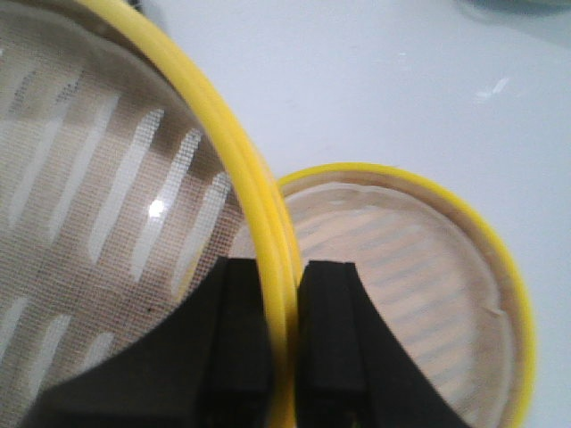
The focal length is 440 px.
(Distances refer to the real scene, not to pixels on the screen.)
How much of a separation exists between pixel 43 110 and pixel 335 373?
13.1 cm

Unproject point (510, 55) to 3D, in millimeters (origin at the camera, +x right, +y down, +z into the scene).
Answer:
(215, -132, 421)

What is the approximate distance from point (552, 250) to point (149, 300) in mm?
321

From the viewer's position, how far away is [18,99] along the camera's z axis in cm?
14.9

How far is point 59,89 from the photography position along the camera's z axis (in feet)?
0.485

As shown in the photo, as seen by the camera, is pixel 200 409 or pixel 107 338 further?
pixel 107 338

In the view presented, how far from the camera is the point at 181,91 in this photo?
0.099 metres

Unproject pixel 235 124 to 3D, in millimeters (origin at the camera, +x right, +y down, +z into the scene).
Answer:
(-12, -16, 99)

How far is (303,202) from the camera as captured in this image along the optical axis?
0.314 m

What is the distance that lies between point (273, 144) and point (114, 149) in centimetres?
23.8

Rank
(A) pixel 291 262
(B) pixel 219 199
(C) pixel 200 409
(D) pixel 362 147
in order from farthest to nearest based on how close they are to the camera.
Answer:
(D) pixel 362 147, (B) pixel 219 199, (A) pixel 291 262, (C) pixel 200 409

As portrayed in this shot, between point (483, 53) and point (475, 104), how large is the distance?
62 mm

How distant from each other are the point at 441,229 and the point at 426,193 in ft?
0.093

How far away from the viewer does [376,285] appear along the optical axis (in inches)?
11.82

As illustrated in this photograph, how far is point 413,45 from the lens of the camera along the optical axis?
0.426 m

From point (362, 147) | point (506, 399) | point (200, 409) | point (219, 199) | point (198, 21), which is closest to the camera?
point (200, 409)

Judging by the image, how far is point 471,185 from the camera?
1.199ft

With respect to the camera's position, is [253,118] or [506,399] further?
[253,118]

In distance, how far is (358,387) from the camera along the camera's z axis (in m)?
0.072

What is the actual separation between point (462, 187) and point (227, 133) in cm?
31.2

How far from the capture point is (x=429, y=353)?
0.283m

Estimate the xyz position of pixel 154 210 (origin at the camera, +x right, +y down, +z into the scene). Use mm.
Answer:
(-44, 6, 147)

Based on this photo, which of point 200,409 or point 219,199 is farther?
point 219,199
